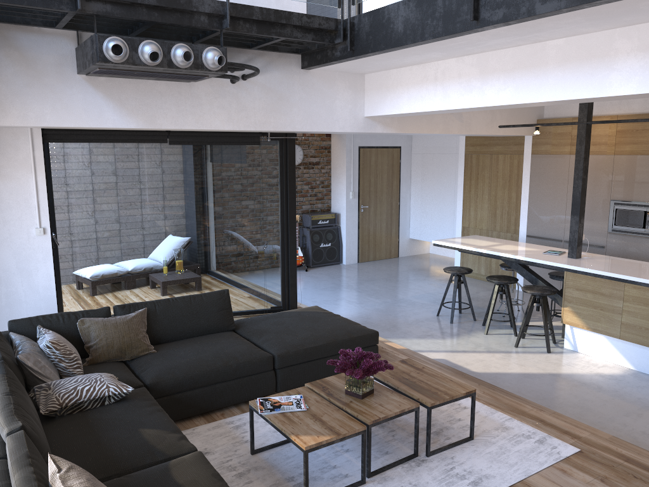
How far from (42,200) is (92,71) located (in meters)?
1.26

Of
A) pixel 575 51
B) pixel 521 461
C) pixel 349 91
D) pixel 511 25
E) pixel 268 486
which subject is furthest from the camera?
pixel 349 91

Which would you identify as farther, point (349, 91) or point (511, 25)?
point (349, 91)

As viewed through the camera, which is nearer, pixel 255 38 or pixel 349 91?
pixel 255 38

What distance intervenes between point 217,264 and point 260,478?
3.41 m

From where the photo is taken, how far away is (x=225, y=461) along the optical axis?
3397 millimetres

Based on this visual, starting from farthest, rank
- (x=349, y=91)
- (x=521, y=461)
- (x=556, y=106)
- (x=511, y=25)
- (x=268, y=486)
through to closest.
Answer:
1. (x=556, y=106)
2. (x=349, y=91)
3. (x=511, y=25)
4. (x=521, y=461)
5. (x=268, y=486)

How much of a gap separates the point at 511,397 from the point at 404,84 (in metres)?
3.11

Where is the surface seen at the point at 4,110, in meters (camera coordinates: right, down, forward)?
(-2.45, -1.08, 4.29)

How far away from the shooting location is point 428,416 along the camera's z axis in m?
3.40

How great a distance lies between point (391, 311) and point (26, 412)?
5159 millimetres

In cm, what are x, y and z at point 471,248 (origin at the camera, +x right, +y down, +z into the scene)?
(176, -4, 674)

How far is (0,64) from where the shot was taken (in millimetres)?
4232

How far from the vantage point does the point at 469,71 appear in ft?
16.1

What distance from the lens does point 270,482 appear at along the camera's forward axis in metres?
3.19

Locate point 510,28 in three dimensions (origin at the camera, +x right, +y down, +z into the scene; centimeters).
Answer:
(126, -151, 380)

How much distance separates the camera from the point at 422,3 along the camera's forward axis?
4.18 m

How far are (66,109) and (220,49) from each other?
1.34 meters

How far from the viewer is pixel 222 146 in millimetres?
6110

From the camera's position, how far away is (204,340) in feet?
14.7

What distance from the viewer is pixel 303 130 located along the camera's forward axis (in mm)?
5773

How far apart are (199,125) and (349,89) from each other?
1.75 metres

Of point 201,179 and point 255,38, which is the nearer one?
point 255,38
